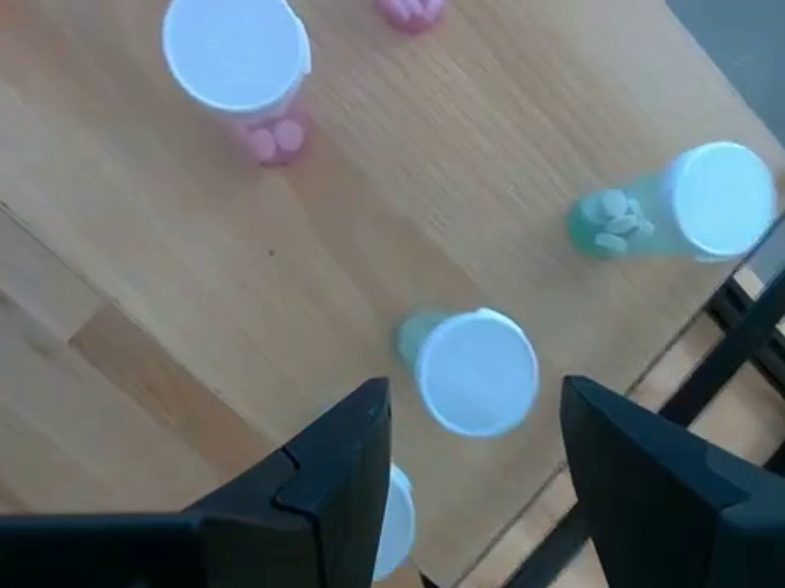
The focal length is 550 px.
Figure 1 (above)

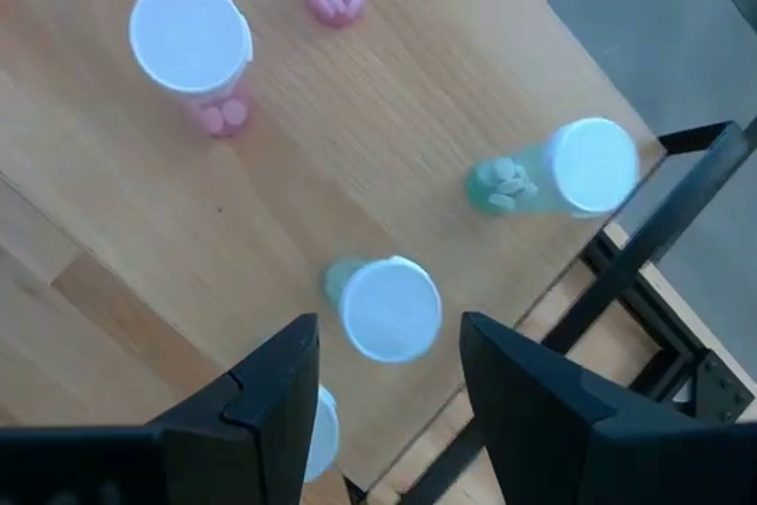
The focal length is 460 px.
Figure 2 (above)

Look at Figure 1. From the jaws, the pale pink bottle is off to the left as seen in the photo.
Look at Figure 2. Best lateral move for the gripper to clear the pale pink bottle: right.
